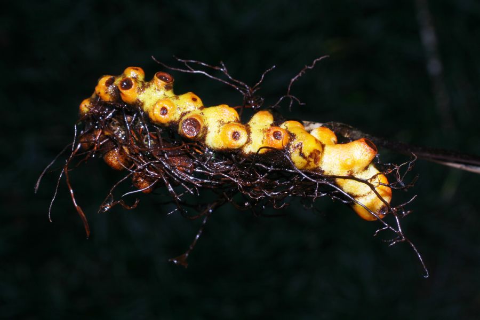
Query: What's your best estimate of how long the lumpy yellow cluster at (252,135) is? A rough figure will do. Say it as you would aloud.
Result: Nine centimetres
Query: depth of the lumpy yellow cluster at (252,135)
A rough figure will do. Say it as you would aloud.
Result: Eighteen centimetres
